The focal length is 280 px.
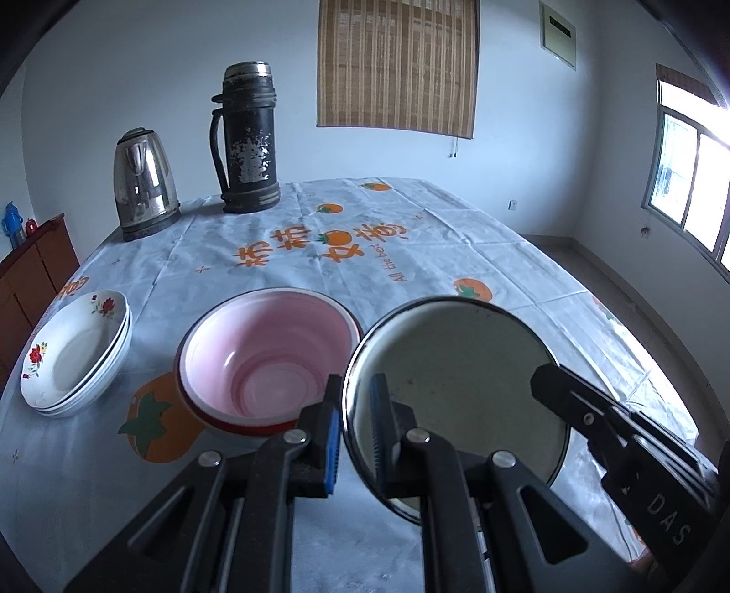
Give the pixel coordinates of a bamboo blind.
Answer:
(397, 64)

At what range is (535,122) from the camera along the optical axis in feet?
5.471

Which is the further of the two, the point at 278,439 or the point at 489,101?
the point at 489,101

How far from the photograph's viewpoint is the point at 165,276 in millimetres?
341

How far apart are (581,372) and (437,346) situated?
0.232m

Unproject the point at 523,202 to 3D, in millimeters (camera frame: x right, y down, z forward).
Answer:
(1597, -1055, 2183)

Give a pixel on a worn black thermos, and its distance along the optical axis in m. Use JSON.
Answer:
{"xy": [249, 137], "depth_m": 0.437}

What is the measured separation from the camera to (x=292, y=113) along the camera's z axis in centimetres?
140.0

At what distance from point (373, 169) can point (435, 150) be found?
1.630 ft

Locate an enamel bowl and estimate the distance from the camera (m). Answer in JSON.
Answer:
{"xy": [461, 402], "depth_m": 0.133}

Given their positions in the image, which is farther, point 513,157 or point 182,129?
point 513,157

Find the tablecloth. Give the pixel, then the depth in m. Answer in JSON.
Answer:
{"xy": [411, 256], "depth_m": 0.394}

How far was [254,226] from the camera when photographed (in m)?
0.464

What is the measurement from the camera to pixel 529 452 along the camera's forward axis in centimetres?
10.3

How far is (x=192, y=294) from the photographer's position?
309 millimetres

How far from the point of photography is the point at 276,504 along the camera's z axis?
2.01 inches

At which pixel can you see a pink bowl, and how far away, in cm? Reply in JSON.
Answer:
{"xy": [269, 361], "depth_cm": 21.4}

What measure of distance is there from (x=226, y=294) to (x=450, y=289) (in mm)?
273

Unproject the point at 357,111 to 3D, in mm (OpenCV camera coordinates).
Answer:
(6, -1323, 1501)

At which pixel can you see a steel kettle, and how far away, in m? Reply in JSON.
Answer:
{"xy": [144, 196], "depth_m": 0.434}

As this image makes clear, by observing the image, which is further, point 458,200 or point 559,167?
point 559,167

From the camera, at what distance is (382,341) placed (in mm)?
125

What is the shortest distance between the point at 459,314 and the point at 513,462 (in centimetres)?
8.2
